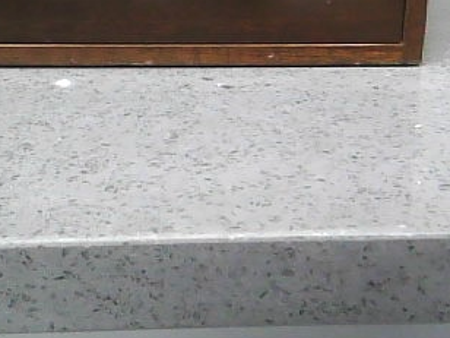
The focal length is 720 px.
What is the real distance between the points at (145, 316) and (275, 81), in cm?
19.2
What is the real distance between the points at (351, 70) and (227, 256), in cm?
19.0
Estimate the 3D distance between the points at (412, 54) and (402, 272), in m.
0.183
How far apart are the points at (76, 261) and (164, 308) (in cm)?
3.7
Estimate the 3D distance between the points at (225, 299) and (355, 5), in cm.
20.5
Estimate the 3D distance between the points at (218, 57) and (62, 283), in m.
0.192
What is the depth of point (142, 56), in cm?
41.7
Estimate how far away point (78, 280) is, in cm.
26.1
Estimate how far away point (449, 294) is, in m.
0.268
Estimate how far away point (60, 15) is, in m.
0.408
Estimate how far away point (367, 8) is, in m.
0.406
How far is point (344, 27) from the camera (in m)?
0.411
